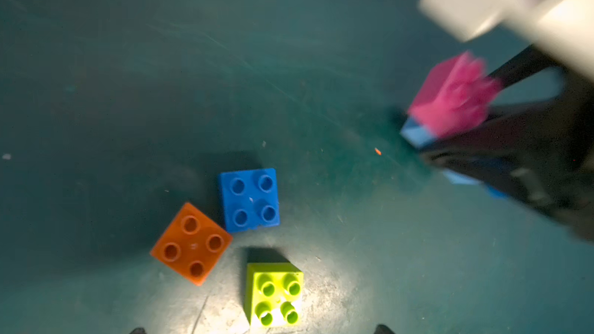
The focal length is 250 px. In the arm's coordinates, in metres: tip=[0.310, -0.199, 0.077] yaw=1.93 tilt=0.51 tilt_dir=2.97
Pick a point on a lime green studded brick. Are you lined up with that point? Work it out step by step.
Lime green studded brick: at (274, 293)
Where the gripper would land: (233, 265)
Gap right in the picture: about 0.020 m
Gap up in the picture: about -0.011 m
Picture right, in the arm's axes = (cos(yaw), sin(yaw)) = (cos(1.93), sin(1.93)) = (-0.352, 0.936)
Picture up, in the arm's axes = (-sin(yaw), cos(yaw)) = (-0.936, -0.352)
Move = gap right * picture right + gap up * picture up = 0.020 * (-0.352, 0.936) + (-0.011) * (-0.936, -0.352) = (0.003, 0.023) m
Goal = tip + move = (0.310, -0.199) + (0.003, 0.023) = (0.313, -0.176) m
Distance to move = sqrt(0.003^2 + 0.023^2) = 0.023 m
Lined up (within 0.02 m)? 0.023 >= 0.02, so no
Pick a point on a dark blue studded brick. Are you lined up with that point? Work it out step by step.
Dark blue studded brick: at (249, 200)
Where the gripper would land: (233, 265)
Gap right in the picture: about 0.006 m
Gap up in the picture: about 0.039 m
Picture right, in the arm's axes = (cos(yaw), sin(yaw)) = (cos(1.93), sin(1.93)) = (-0.352, 0.936)
Picture up, in the arm's axes = (-sin(yaw), cos(yaw)) = (-0.936, -0.352)
Move = gap right * picture right + gap up * picture up = 0.006 * (-0.352, 0.936) + 0.039 * (-0.936, -0.352) = (-0.039, -0.008) m
Goal = tip + move = (0.310, -0.199) + (-0.039, -0.008) = (0.271, -0.207) m
Distance to move = sqrt((-0.039)^2 + (-0.008)^2) = 0.040 m
Lined up (within 0.02 m)? 0.040 >= 0.02, so no
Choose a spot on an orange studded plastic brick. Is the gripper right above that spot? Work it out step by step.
Orange studded plastic brick: at (192, 244)
Where the gripper would land: (233, 265)
Gap right in the picture: about -0.025 m
Gap up in the picture: about 0.019 m
Picture right, in the arm's axes = (cos(yaw), sin(yaw)) = (cos(1.93), sin(1.93)) = (-0.352, 0.936)
Picture up, in the arm's axes = (-sin(yaw), cos(yaw)) = (-0.936, -0.352)
Move = gap right * picture right + gap up * picture up = -0.025 * (-0.352, 0.936) + 0.019 * (-0.936, -0.352) = (-0.009, -0.030) m
Goal = tip + move = (0.310, -0.199) + (-0.009, -0.030) = (0.301, -0.229) m
Distance to move = sqrt((-0.009)^2 + (-0.030)^2) = 0.031 m
Lined up (within 0.02 m)? 0.031 >= 0.02, so no
